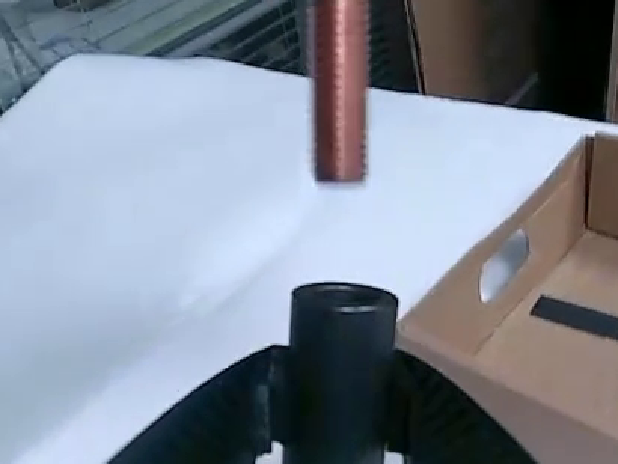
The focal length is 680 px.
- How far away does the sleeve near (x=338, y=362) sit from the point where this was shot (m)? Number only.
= 0.126
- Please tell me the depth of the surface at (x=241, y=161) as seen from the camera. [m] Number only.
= 0.570
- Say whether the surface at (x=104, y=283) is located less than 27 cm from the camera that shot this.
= No.
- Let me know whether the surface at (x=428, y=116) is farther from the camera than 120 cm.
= No.
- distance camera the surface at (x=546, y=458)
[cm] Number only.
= 25.2
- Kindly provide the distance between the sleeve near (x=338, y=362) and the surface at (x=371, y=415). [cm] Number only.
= 1.3
